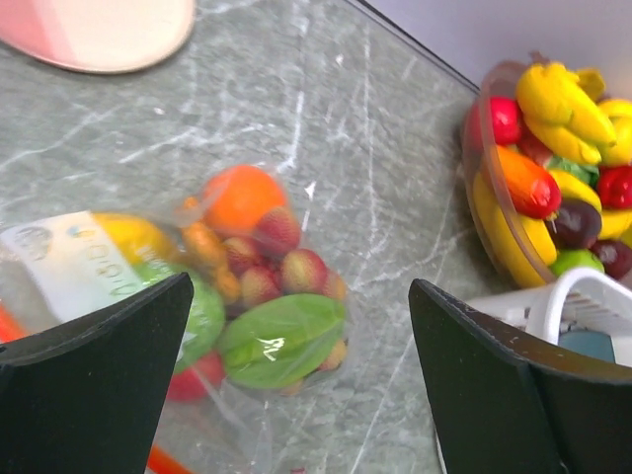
**If a spotlight sweeping sideways lit the green bumpy fruit seen at (279, 341) first and then the yellow fruit seen at (506, 247), which way was it moving, left or right?**
right

**If the yellow fruit seen at (506, 247) tows the red pepper seen at (615, 180) behind it, which way is the pair heading in the image, right or left?**
left

**Swinging the camera to the left, is the red pepper seen at (615, 180) lost from view later or earlier than the middle of the current shot?**
earlier

**If this photo were converted to a disparity image with closer points shown lighter, which would be darker, the green bumpy fruit seen at (279, 341) or the yellow fruit seen at (506, 247)?**
the yellow fruit

**Moving at the same steady speed straight from the camera, which could the gripper reach last, the green bumpy fruit seen at (279, 341) or the yellow fruit seen at (506, 247)?**
the yellow fruit

